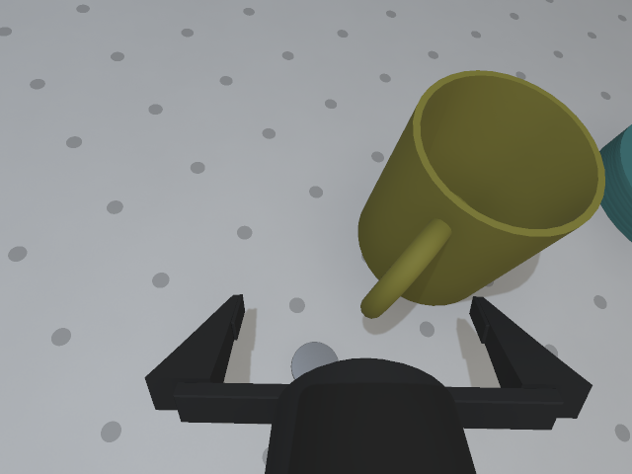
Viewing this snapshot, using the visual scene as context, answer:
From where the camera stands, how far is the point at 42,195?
0.721 feet

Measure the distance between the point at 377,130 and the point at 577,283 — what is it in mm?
152

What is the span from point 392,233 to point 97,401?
15.0 cm

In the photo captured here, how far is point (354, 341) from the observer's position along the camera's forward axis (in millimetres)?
212

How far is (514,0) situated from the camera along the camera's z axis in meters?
0.360

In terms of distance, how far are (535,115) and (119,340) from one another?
217 millimetres

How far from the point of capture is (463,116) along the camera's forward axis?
0.669 feet

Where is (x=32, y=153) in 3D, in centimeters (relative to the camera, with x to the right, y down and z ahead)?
(-15.5, -4.6, 22.9)

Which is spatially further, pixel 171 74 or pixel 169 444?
pixel 171 74

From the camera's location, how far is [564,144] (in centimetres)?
18.5

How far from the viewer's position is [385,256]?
20.8 cm

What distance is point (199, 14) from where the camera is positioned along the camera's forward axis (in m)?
0.294

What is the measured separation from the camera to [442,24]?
1.086ft

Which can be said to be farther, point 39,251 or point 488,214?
point 488,214

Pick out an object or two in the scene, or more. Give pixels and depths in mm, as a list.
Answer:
- coin (311, 357): 203 mm
- mug (494, 172): 226 mm

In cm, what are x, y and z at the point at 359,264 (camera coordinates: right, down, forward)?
(2.4, 1.5, 23.1)

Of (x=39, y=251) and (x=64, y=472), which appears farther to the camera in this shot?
(x=39, y=251)

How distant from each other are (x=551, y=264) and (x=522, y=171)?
0.240 feet
